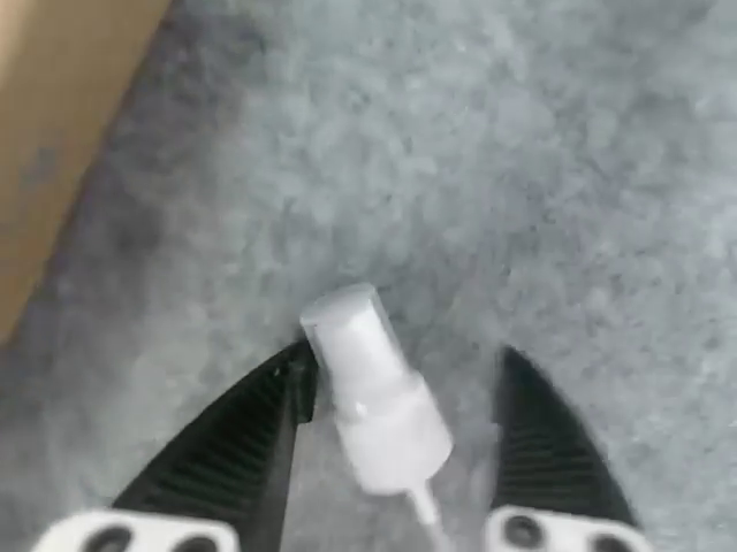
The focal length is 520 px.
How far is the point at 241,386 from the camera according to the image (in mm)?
110

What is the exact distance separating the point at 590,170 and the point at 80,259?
0.128m

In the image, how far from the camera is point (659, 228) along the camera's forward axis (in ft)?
0.474

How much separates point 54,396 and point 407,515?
3.76 inches

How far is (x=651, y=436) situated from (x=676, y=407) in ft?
0.038

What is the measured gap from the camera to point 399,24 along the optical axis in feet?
0.399

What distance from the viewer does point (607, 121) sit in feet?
0.445

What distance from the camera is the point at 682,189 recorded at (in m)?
0.143

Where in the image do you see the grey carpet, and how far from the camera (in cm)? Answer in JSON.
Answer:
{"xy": [518, 138], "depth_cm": 13.2}

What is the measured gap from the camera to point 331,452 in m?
0.136

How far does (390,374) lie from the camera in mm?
120

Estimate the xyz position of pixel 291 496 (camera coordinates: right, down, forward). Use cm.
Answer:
(-2.3, 5.8, 13.7)

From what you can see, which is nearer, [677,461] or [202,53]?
[202,53]

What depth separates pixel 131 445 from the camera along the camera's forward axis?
129 mm

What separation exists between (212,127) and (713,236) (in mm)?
138

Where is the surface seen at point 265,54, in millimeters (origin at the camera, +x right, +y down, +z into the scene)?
(-26, -50, 118)

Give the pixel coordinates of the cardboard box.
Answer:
[58, 138]
